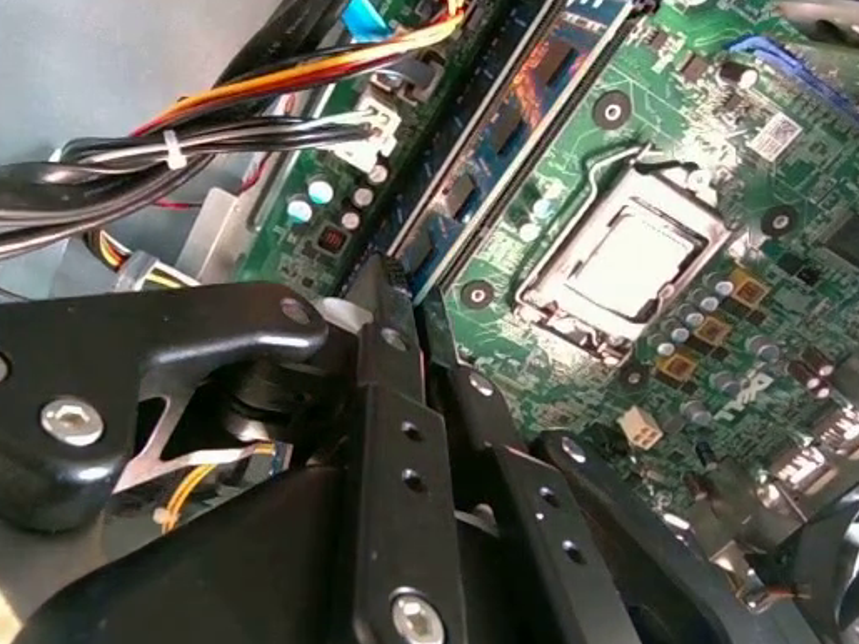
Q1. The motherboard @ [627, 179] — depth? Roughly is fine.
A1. 21 centimeters

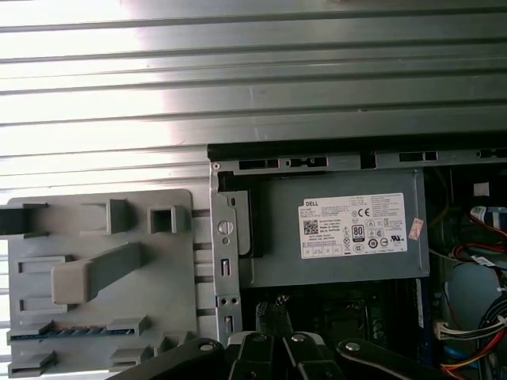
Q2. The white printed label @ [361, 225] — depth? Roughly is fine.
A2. 23 centimeters

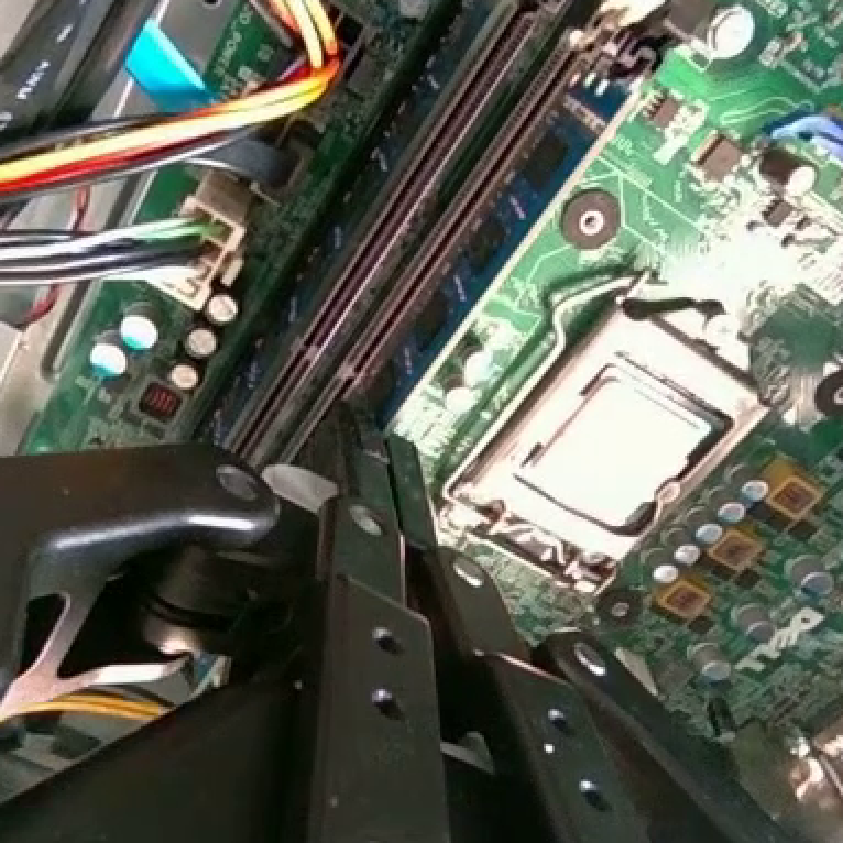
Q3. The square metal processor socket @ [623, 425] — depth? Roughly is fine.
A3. 20 centimeters

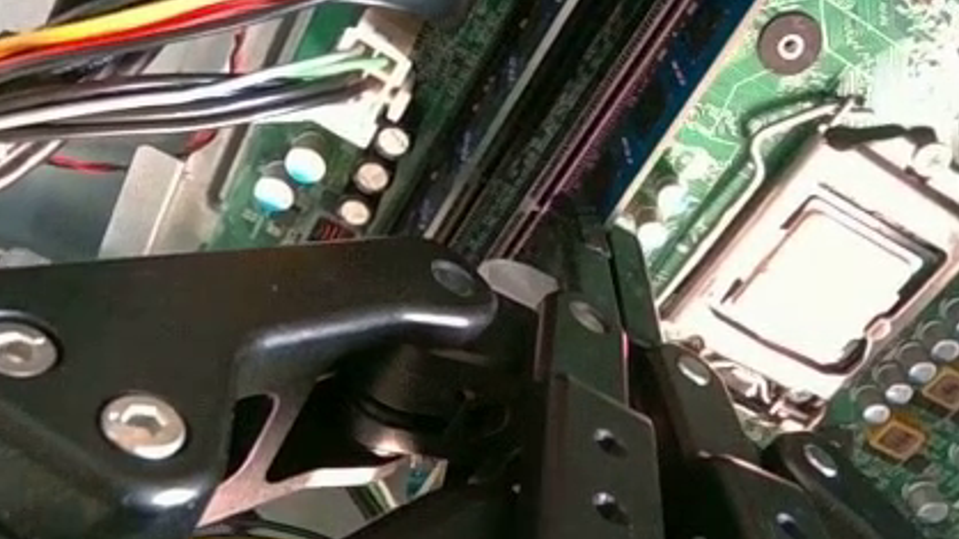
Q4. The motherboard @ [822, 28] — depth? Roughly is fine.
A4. 17 centimeters

